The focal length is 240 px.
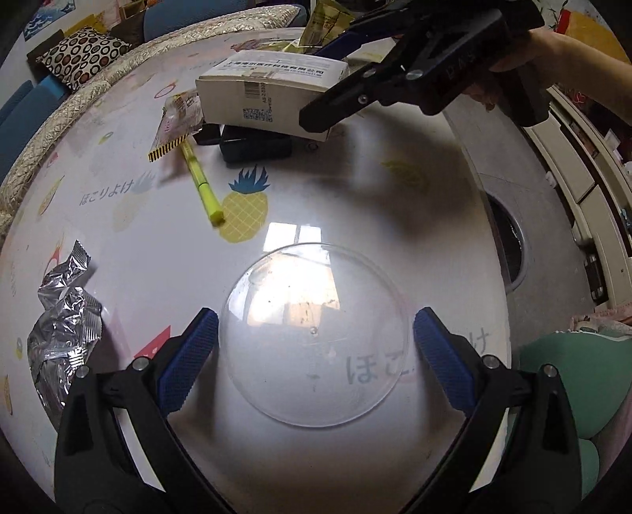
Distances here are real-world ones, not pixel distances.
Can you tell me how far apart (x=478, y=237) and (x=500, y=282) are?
3.5cm

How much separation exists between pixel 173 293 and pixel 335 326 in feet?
0.303

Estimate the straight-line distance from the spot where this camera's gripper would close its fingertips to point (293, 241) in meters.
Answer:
0.041

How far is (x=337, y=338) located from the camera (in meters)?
0.112

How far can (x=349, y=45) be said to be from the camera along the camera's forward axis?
14.8cm

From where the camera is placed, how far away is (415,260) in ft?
0.433

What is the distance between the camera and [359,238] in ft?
0.453

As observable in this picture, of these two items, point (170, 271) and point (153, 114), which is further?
point (153, 114)

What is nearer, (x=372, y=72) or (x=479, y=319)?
(x=372, y=72)

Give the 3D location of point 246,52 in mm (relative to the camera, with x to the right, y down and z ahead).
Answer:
(-56, -151, 140)

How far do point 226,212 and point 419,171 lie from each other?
0.139 meters

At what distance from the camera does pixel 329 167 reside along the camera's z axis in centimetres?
16.5

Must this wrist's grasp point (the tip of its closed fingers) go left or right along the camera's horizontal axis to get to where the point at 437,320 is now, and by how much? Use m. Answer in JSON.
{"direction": "right", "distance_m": 0.053}

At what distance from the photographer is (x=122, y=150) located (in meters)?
0.189

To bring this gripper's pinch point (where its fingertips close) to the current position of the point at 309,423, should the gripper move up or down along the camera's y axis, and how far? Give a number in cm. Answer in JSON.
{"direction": "down", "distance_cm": 4.7}

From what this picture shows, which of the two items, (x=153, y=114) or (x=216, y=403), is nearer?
(x=216, y=403)

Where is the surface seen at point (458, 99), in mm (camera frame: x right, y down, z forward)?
(881, -924, 1140)

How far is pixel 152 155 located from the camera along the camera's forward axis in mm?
147

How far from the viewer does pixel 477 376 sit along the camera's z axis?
2.39 inches

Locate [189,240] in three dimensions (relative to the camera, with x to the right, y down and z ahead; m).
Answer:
(-0.079, -0.004, 0.136)

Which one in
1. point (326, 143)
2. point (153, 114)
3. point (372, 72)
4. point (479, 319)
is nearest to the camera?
point (372, 72)

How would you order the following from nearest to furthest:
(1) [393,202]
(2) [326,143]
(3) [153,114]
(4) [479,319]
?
(4) [479,319], (1) [393,202], (2) [326,143], (3) [153,114]

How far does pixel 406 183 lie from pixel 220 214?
12.5 centimetres

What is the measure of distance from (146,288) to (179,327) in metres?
0.037

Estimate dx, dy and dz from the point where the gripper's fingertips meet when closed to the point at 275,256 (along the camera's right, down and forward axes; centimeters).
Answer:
(-2.3, -2.9, 0.2)

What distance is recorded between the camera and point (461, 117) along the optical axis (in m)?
1.023
